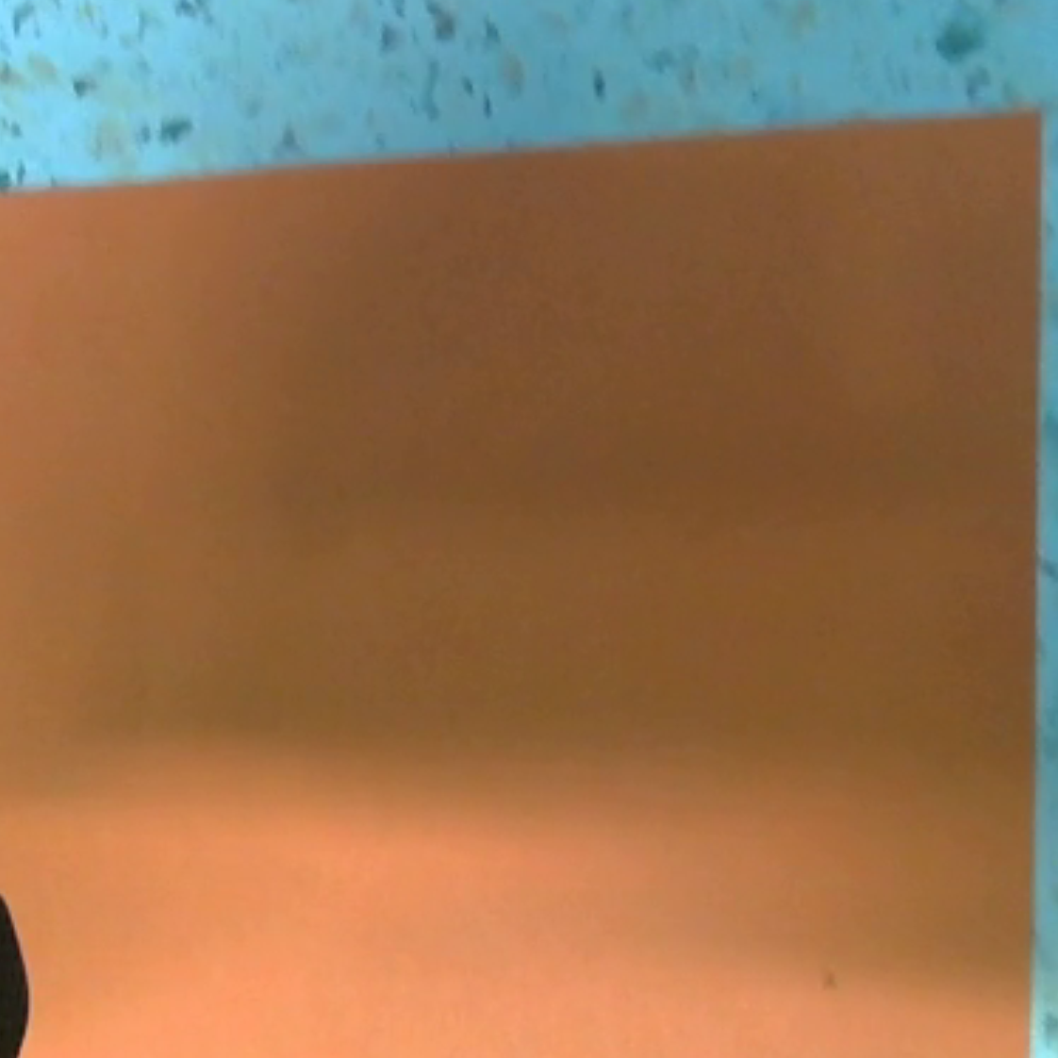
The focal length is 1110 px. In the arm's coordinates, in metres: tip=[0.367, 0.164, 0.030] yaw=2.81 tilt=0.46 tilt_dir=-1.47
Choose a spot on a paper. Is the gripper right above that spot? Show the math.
Paper: at (366, 669)
Spot straight below the gripper: (592, 867)
Offset right in the image ≈ -0.024 m
Offset up in the image ≈ 0.020 m
Image right, in the arm's axes = (cos(yaw), sin(yaw)) = (cos(2.81), sin(2.81)) = (-0.946, 0.326)
Image up, in the arm's axes = (-sin(yaw), cos(yaw)) = (-0.326, -0.946)
Move = offset right · image right + offset up · image up = -0.024 · (-0.946, 0.326) + 0.020 · (-0.326, -0.946) = (0.016, -0.027) m
Goal = tip + move = (0.367, 0.164) + (0.016, -0.027) = (0.383, 0.137) m
Length of the move = √(0.016² + (-0.027)²) = 0.031 m
Lined up (within 0.02 m)? 0.031 ≥ 0.02, so no
